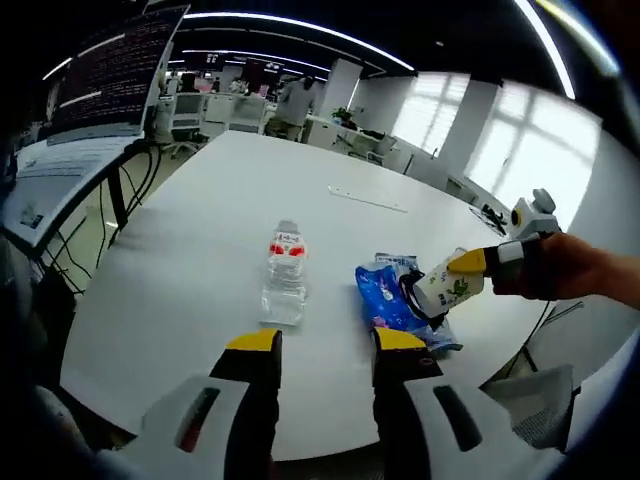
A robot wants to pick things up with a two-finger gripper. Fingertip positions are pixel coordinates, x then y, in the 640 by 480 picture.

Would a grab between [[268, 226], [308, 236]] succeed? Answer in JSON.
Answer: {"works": false, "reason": "slips"}

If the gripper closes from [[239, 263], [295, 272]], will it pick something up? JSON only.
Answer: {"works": false, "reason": "finger_hits_object"}

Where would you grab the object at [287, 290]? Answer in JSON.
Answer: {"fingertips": [[259, 258], [311, 267]]}

